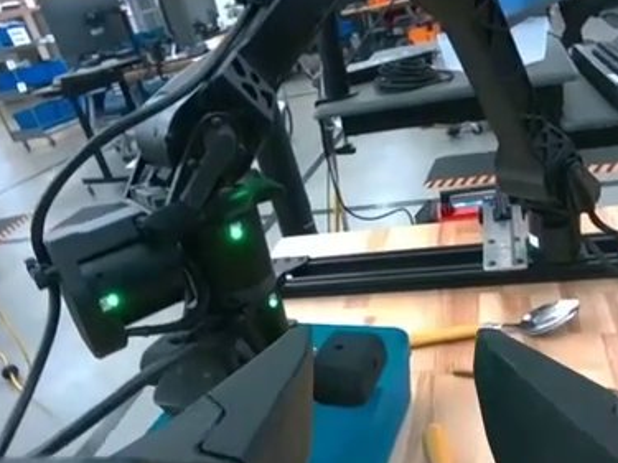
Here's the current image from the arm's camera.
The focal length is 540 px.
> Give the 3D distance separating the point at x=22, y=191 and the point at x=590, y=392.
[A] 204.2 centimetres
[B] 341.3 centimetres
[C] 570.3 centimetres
C
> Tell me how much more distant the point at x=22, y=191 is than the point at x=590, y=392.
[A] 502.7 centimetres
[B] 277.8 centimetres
A
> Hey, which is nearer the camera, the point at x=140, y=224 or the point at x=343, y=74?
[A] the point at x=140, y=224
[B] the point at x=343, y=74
A
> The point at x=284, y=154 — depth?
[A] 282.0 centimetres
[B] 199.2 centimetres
B
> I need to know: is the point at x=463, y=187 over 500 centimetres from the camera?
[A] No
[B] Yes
A
